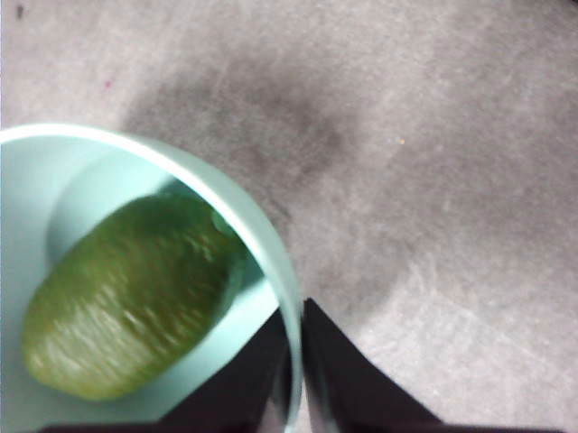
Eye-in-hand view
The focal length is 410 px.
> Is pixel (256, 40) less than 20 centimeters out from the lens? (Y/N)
Y.
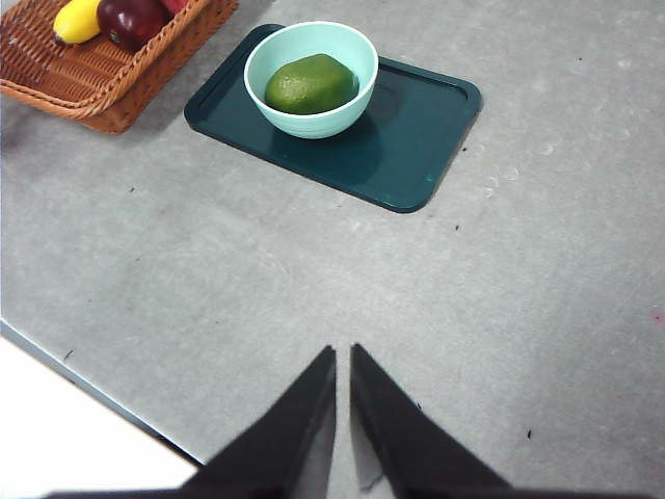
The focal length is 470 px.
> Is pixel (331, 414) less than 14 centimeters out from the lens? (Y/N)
Y.
